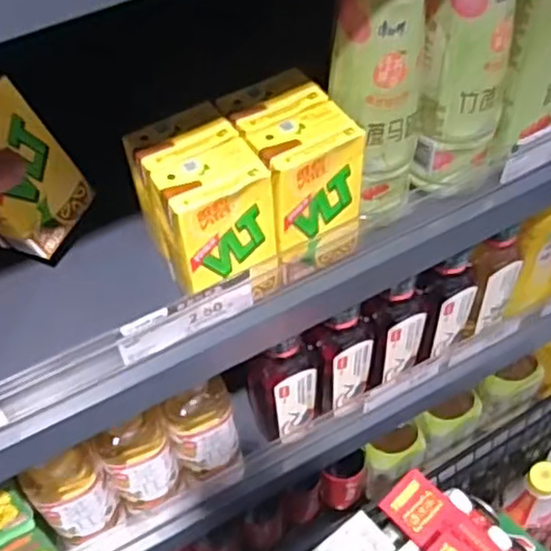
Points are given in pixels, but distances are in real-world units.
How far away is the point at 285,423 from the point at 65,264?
26.8 cm

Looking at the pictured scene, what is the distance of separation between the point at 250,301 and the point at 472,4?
0.233 meters

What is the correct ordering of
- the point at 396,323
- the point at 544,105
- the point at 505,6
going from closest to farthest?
1. the point at 505,6
2. the point at 544,105
3. the point at 396,323

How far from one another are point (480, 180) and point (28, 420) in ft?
1.243

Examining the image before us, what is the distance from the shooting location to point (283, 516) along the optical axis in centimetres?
92.7

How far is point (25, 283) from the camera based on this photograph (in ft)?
1.743

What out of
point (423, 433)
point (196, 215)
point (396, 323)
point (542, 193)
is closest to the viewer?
point (196, 215)

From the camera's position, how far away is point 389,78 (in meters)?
0.460

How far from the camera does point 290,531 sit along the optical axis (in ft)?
3.060

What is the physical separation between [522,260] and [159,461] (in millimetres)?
412

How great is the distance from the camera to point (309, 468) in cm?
75.3

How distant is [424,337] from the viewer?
71.7 cm

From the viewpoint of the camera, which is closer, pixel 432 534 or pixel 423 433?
pixel 432 534

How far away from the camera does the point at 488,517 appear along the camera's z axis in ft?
2.606

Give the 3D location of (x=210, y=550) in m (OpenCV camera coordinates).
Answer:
(-0.085, 0.358, 0.865)

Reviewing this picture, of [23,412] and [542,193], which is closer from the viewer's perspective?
[23,412]

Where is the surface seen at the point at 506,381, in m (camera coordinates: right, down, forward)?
(0.335, 0.155, 0.995)

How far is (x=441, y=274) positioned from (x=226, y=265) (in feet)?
0.943

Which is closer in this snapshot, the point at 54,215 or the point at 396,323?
the point at 54,215

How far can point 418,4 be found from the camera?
0.438 m

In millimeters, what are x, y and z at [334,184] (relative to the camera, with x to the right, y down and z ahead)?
(39, -57, 475)

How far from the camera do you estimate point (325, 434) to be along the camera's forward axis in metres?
0.722

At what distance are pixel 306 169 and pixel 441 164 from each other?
0.463 ft
